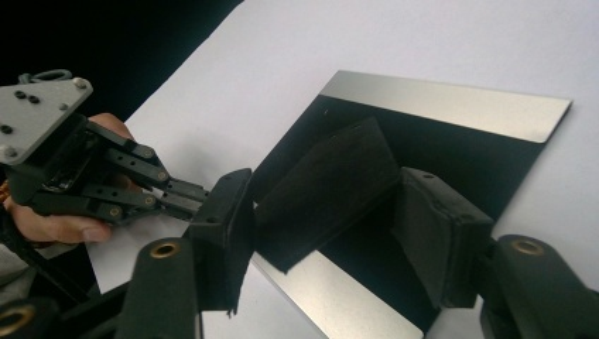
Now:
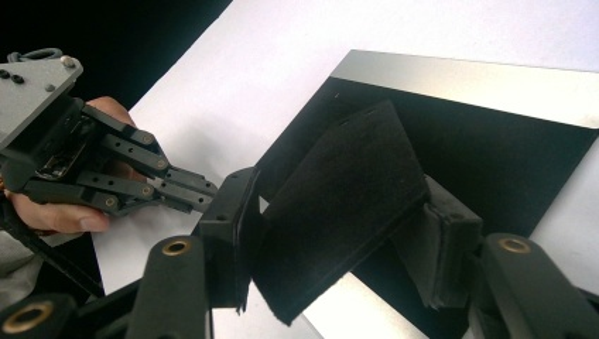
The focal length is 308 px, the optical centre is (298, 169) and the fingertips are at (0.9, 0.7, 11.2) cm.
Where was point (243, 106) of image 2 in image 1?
[237, 121]
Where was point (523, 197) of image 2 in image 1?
[485, 199]
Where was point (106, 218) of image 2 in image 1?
[108, 228]
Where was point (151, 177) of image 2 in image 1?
[149, 188]
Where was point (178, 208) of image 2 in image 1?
[178, 216]
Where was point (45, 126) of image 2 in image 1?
[58, 139]
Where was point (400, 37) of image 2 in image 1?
[382, 60]
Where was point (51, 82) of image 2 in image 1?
[64, 102]
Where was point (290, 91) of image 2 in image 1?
[282, 107]
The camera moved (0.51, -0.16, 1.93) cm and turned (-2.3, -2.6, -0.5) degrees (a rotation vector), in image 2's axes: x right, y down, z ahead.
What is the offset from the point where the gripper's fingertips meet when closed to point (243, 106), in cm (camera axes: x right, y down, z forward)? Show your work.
Same point in image 1: (237, 121)
Lens distortion: small
Without the rotation = (237, 121) rotated by (2.3, 2.6, 0.5) degrees = (252, 108)
Parallax in x = 252 − 243 = 9 px, too small to triangulate
Depth ≈ 28.4 cm
Right of the camera = (x − centre x) × depth / focal length = (243 − 298) × 28.4 / 308 = -5.1 cm
Down from the camera = (y − centre y) × depth / focal length = (106 − 169) × 28.4 / 308 = -5.8 cm
Offset = (right, down, depth) − fingertips = (-5.1, -5.8, 28.4) − (0.9, 0.7, 11.2) = (-6.0, -6.5, 17.2) cm
If I closed now, would that point be between the fingertips? no
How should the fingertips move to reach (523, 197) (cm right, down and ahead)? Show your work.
Same point in image 1: (485, 199)
Lens distortion: small
Without the rotation = (485, 199) rotated by (2.3, 2.6, 0.5) degrees = (504, 189)
Parallax in x = 504 − 523 = -19 px
Pixels from centre = 504 − 298 = 206 px
Depth = (focal length × move right − pixels from centre × move ahead) / parallax = (308 × 0.51 − 206 × 1.93) / (-19) = (157.08 − 397.58) / (-19) = -240.5 / (-19) = 12.7 cm
Right of the camera = (x − centre x) × depth / focal length = (523 − 298) × 12.7 / 308 = 9.3 cm
Down from the camera = (y − centre y) × depth / focal length = (197 − 169) × 12.7 / 308 = 1.2 cm
Offset = (right, down, depth) − fingertips = (9.3, 1.2, 12.7) − (0.9, 0.7, 11.2) = (8.4, 0.5, 1.5) cm
If I closed now, would that point be between the fingertips? no
